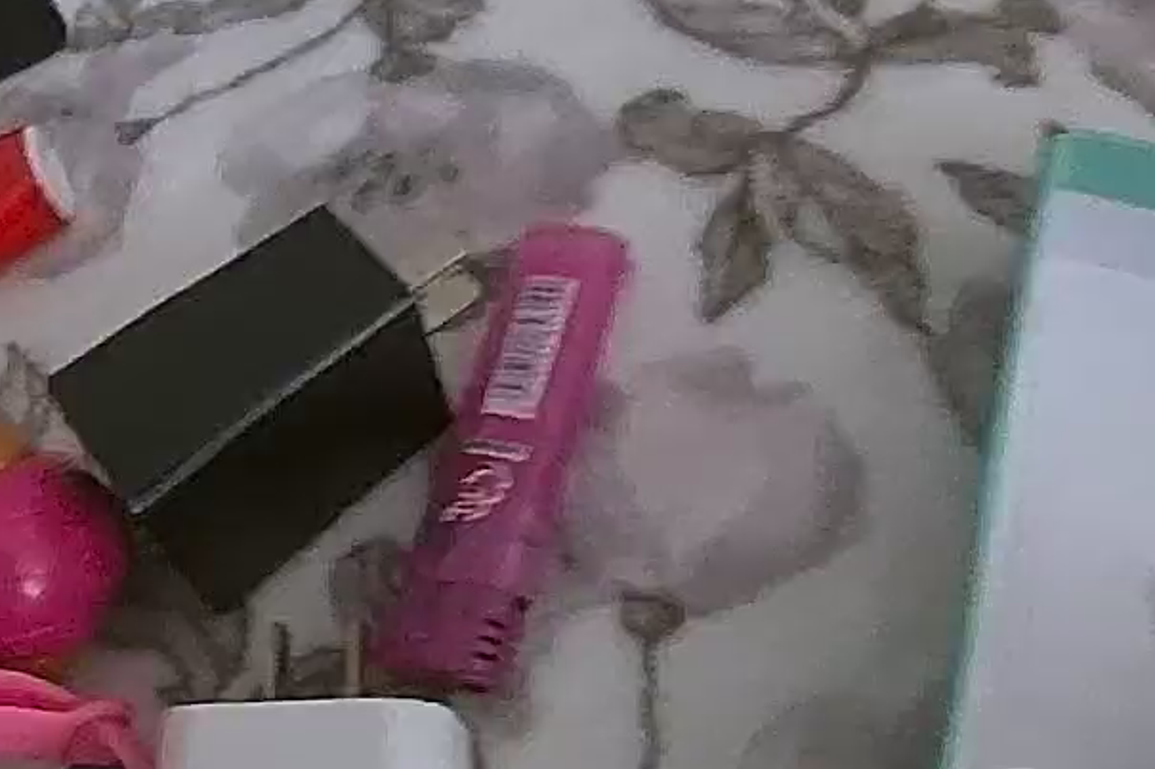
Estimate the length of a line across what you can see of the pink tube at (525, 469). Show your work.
Physical size ~ 2.0 cm
Opposite edges: (449, 443), (570, 485)
Apparent size = sqrt((570 - 449)**2 + (485 - 443)**2) = 128 px
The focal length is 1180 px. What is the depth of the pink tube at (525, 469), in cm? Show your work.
Distance = focal length * physical size / apparent size = 1180 * 2.0 / 128 = 18.4 cm
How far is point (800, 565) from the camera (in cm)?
17.7
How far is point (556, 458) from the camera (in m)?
0.18
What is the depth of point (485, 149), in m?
0.22
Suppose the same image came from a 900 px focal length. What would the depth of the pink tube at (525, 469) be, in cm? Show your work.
Distance = focal length * physical size / apparent size = 900 * 2.0 / 128 = 14.1 cm
